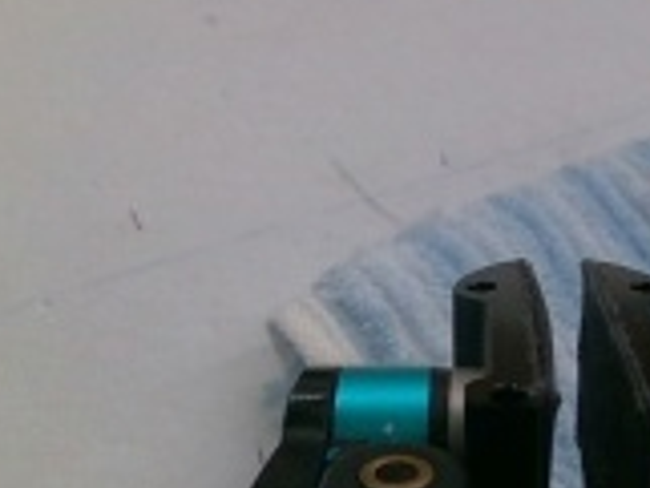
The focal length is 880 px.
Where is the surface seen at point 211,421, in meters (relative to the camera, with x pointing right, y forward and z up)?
(-0.017, 0.142, -0.028)

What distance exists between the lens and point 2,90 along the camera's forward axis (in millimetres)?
198

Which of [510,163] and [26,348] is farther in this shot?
[510,163]

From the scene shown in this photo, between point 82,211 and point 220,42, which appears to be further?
point 220,42

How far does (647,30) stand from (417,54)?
2.81 inches

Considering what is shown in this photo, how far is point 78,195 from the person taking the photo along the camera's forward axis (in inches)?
6.95

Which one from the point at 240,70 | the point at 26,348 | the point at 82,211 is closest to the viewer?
the point at 26,348

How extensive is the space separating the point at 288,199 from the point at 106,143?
3.9 cm

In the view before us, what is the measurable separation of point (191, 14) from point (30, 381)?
111 millimetres

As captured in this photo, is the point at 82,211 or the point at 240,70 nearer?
the point at 82,211

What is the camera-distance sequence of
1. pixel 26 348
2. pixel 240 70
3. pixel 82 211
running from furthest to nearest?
pixel 240 70 > pixel 82 211 > pixel 26 348

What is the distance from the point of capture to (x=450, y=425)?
80mm

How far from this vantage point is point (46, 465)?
135mm

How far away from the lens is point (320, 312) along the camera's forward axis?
0.461 feet

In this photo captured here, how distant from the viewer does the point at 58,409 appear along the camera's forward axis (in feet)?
0.467

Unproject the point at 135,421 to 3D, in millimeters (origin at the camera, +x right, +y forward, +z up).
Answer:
(-29, 141, -28)

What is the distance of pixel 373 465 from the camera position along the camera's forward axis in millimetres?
72

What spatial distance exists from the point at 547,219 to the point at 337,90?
2.37 inches

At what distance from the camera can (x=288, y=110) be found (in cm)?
20.0

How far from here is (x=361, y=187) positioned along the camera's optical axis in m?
0.183

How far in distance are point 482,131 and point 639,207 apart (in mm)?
40

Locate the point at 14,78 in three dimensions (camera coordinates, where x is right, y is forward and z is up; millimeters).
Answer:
(-65, 201, 35)

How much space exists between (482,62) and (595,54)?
3.3 cm
